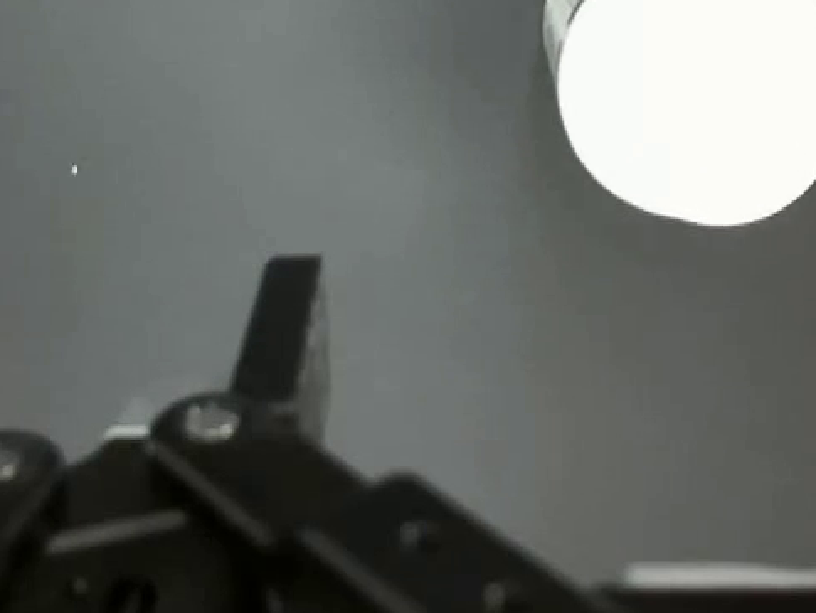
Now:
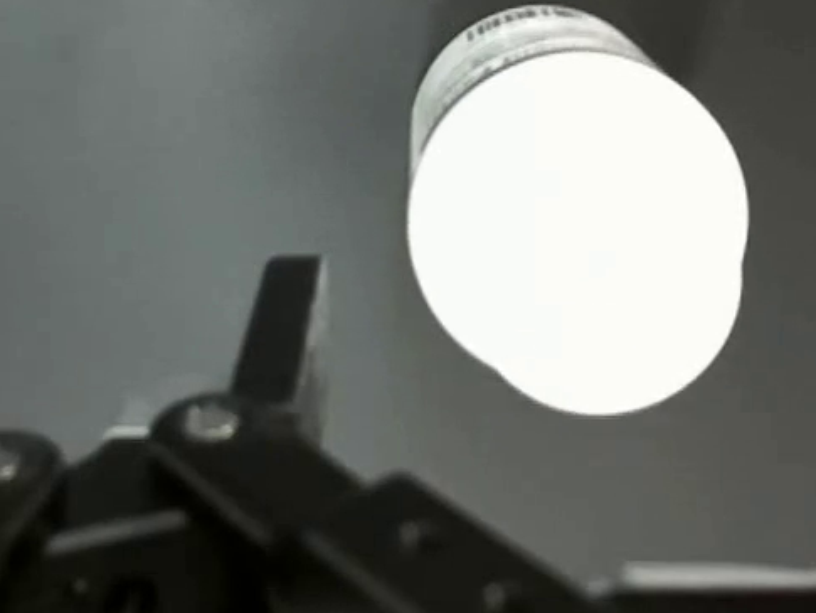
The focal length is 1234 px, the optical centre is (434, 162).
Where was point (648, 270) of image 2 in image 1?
[757, 116]
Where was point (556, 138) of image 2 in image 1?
[682, 9]
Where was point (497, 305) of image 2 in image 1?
[632, 143]
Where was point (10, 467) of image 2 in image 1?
on the gripper
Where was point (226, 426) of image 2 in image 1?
on the gripper
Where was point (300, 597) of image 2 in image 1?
on the gripper
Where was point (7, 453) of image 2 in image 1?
on the gripper
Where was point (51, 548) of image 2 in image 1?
on the gripper
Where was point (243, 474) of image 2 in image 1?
on the gripper
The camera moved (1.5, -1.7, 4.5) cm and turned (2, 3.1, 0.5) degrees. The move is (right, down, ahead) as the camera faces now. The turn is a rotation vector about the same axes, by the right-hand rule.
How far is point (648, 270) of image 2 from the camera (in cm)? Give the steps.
Match in image 1: (757, 116)
Lens distortion: small
With the camera's turn undone = (757, 116) rotated by (-2, -3.1, -0.5) degrees = (686, 157)
Parallax in y = 157 - 270 = -113 px
Pixels from centre = 157 - 162 = -5 px
Depth = (focal length * move down - pixels from centre * move ahead) / parallax = (1234 * (-1.7) - (-5) * 4.5) / (-113) = (-2097.8 - (-22.5)) / (-113) = -2075.3 / (-113) = 18.4 cm
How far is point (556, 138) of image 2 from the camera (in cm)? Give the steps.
Match in image 1: (682, 9)
Lens distortion: small
With the camera's turn undone = (682, 9) rotated by (-2, -3.1, -0.5) degrees = (611, 52)
Parallax in y = 52 - 138 = -86 px
Pixels from centre = 52 - 162 = -110 px
Depth = (focal length * move down - pixels from centre * move ahead) / parallax = (1234 * (-1.7) - (-110) * 4.5) / (-86) = (-2097.8 - (-495)) / (-86) = -1602.8 / (-86) = 18.6 cm
